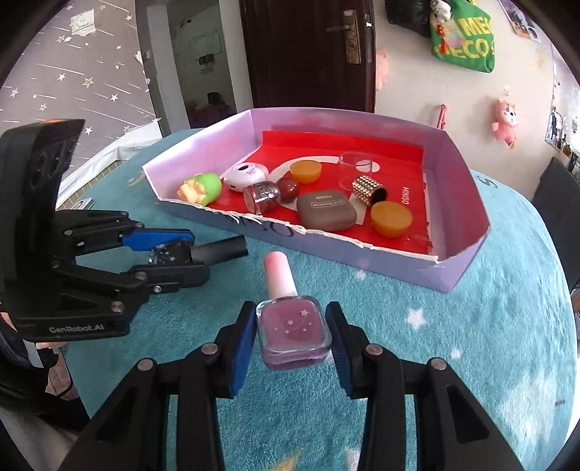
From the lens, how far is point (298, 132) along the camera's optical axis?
0.991 ft

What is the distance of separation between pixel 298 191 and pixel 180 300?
0.484 feet

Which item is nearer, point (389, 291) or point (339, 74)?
point (389, 291)

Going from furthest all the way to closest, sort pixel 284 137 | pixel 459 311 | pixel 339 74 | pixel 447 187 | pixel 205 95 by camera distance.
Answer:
pixel 205 95 > pixel 339 74 > pixel 284 137 > pixel 447 187 > pixel 459 311

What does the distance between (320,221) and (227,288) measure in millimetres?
89

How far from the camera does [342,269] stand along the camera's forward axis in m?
0.16

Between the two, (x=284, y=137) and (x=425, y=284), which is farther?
(x=284, y=137)

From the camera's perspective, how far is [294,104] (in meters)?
0.97

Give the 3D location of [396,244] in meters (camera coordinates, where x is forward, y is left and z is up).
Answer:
(0.172, -0.088, 0.006)

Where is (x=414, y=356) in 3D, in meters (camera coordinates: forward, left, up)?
(0.112, -0.077, -0.066)

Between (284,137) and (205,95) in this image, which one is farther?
(205,95)

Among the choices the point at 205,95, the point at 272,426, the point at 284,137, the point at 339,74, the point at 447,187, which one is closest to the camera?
the point at 272,426

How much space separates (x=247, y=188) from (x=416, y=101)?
3.775 ft

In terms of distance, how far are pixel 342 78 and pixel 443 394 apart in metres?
1.02

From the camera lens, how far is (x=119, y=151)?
0.53m

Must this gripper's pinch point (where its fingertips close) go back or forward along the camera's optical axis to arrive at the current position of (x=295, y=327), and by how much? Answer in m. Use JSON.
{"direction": "back", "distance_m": 0.029}

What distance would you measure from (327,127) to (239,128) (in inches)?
5.48

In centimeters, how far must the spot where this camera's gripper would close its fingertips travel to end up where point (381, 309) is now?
6.1

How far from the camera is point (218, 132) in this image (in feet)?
0.91

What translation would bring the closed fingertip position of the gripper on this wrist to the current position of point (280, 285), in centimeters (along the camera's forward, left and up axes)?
(-0.4, 0.7, 1.7)

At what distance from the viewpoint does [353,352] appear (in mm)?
76

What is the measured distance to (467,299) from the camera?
0.13 metres

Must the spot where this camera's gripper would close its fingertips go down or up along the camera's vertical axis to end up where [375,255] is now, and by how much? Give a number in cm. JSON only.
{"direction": "up", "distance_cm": 3.4}

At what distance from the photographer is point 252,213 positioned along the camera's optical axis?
0.21 m

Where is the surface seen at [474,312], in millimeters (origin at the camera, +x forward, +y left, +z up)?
(121, -140, -47)

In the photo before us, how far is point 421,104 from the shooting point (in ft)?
2.62

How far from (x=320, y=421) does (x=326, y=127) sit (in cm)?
33.8
